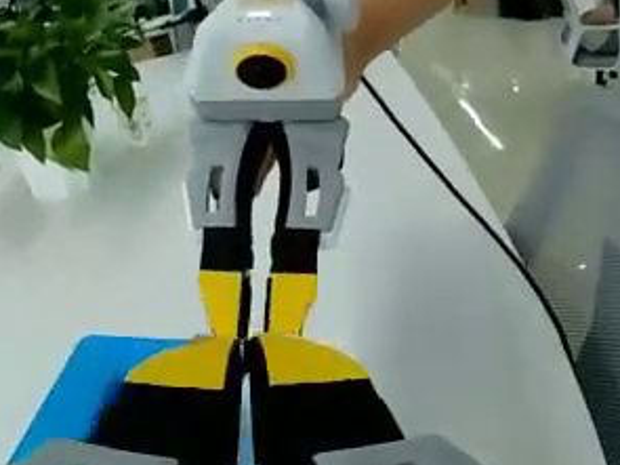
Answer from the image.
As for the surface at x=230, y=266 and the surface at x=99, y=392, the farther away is the surface at x=99, y=392.
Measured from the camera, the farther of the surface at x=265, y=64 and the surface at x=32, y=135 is the surface at x=32, y=135.
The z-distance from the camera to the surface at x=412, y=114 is 28.1 inches.
